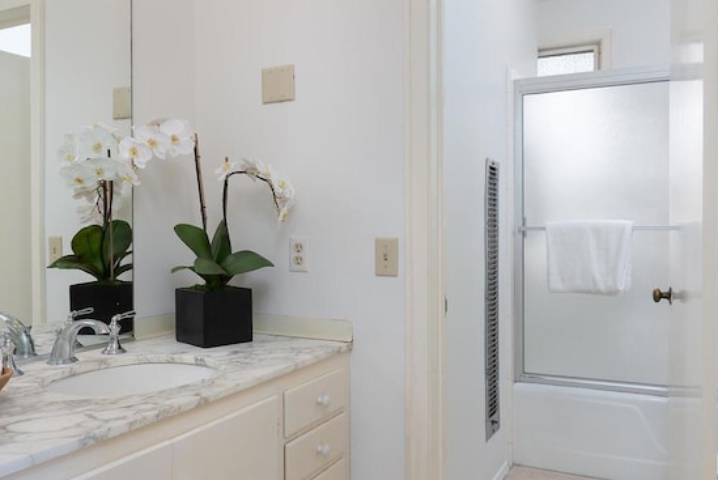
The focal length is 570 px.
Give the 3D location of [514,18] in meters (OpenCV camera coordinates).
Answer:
(0.83, -1.18, 3.05)

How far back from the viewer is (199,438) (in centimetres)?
112

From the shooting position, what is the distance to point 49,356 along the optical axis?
1.41 meters

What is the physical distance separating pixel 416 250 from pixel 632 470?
183 cm

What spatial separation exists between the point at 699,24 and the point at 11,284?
1683mm

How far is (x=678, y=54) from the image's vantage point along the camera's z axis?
164cm

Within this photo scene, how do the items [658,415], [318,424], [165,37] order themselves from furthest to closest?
[658,415]
[165,37]
[318,424]

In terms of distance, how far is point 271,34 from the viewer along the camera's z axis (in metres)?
1.83

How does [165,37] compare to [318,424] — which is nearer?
[318,424]

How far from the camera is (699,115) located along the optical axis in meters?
1.23

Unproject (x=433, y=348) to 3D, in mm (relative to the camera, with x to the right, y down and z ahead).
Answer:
(215, 313, 1639)

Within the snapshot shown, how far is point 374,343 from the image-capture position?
168 cm

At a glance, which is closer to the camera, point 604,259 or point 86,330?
point 86,330

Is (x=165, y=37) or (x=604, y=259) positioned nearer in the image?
(x=165, y=37)

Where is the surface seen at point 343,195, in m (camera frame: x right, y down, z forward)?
(-0.05, -0.13, 1.73)

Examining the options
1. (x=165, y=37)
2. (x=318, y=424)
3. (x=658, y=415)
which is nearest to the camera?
(x=318, y=424)

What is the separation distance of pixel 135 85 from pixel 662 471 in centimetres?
270

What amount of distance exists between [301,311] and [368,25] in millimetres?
886

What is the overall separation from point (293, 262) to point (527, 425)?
1.71 meters

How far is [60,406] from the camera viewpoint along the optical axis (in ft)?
3.46

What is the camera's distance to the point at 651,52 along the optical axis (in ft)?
11.7

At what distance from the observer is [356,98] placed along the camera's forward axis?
5.60 feet

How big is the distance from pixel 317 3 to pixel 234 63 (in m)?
0.34
